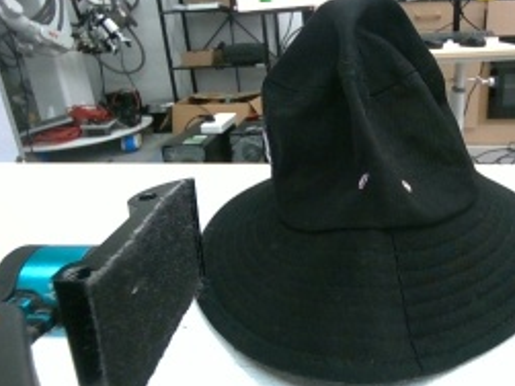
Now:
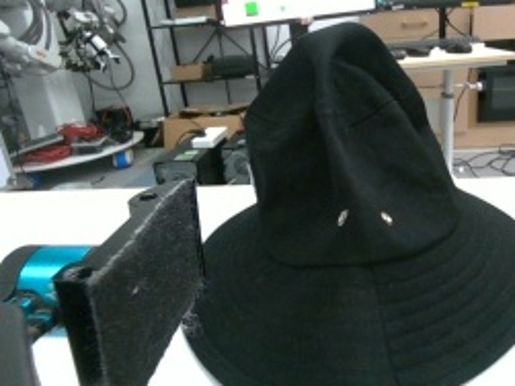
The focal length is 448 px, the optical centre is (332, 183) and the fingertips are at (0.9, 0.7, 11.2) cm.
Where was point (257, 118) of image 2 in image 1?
[275, 85]
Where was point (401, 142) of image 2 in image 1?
[421, 114]
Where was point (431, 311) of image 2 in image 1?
[449, 281]
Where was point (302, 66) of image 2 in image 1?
[323, 33]
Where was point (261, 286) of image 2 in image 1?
[276, 252]
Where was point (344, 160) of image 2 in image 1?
[366, 123]
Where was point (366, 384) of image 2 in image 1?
[382, 349]
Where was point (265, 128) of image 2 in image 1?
[283, 95]
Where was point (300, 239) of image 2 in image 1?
[317, 205]
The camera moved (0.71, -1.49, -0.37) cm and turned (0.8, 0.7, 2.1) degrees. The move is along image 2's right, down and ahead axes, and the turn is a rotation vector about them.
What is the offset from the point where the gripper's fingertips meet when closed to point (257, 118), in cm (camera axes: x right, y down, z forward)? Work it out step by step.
Match in image 1: (275, 85)
Lens distortion: small
With the camera's turn undone = (275, 85) rotated by (-0.8, -0.7, -2.1) degrees = (266, 94)
Parallax in y = 94 − 118 = -24 px
Pixels from centre = 94 − 183 = -89 px
Depth = (focal length × move down − pixels from centre × move ahead) / parallax = (448 × (-1.49) − (-89) × (-0.37)) / (-24) = (-667.52 − 32.93) / (-24) = -700.45 / (-24) = 29.2 cm
Right of the camera = (x − centre x) × depth / focal length = (257 − 332) × 29.2 / 448 = -4.9 cm
Down from the camera = (y − centre y) × depth / focal length = (118 − 183) × 29.2 / 448 = -4.2 cm
From the fingertips = (right, down, depth) − fingertips = (-4.9, -4.2, 29.2) − (0.9, 0.7, 11.2) = (-5.8, -4.9, 18.0) cm
Would closing now pinch that exact spot? no
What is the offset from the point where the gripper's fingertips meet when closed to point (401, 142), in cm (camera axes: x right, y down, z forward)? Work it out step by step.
Match in image 1: (421, 114)
Lens distortion: small
With the camera's turn undone = (421, 114) rotated by (-0.8, -0.7, -2.1) degrees = (413, 117)
Parallax in y = 117 − 142 = -25 px
Pixels from centre = 117 − 183 = -66 px
Depth = (focal length × move down − pixels from centre × move ahead) / parallax = (448 × (-1.49) − (-66) × (-0.37)) / (-25) = (-667.52 − 24.42) / (-25) = -691.94 / (-25) = 27.7 cm
Right of the camera = (x − centre x) × depth / focal length = (401 − 332) × 27.7 / 448 = 4.3 cm
Down from the camera = (y − centre y) × depth / focal length = (142 − 183) × 27.7 / 448 = -2.5 cm
From the fingertips = (right, down, depth) − fingertips = (4.3, -2.5, 27.7) − (0.9, 0.7, 11.2) = (3.4, -3.2, 16.5) cm
Would closing now pinch that exact spot? no
